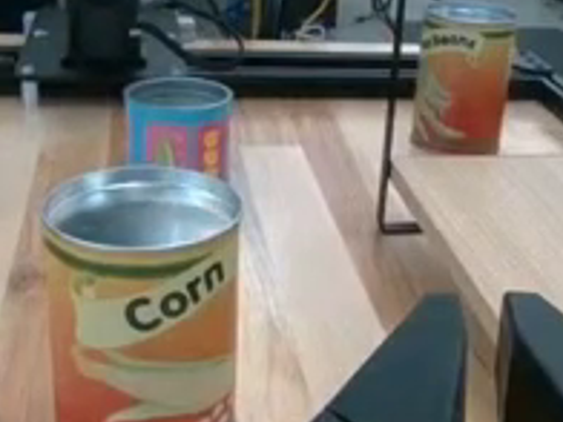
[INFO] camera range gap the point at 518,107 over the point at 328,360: 35.1 centimetres
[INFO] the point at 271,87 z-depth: 76.4 centimetres
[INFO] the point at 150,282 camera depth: 30.6 centimetres
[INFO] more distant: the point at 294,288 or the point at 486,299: The point at 294,288
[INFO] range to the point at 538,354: 8.3 centimetres
